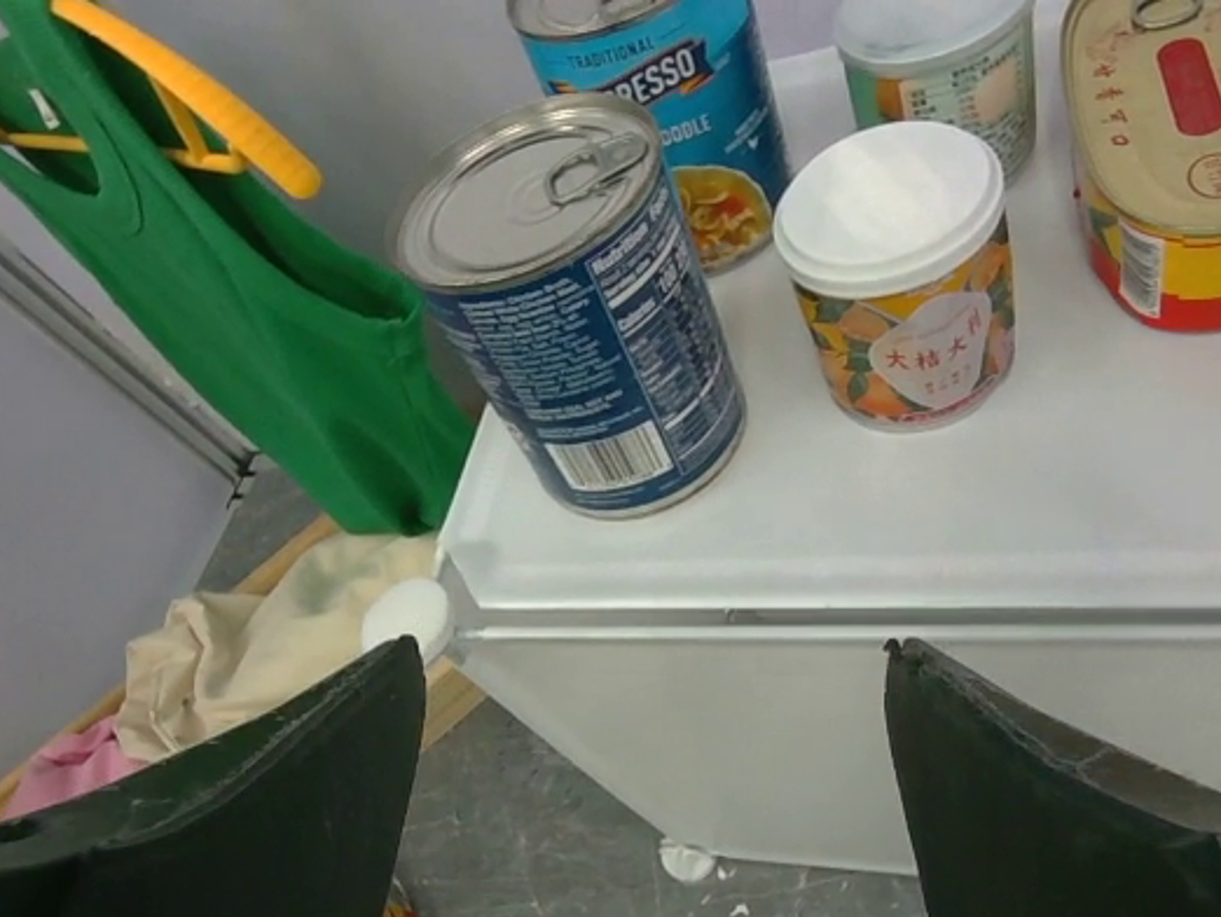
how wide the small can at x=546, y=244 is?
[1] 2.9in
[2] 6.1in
[1]

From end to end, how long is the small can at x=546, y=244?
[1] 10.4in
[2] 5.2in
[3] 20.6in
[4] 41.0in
[2]

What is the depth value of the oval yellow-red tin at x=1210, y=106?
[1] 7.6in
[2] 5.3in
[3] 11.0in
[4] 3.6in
[3]

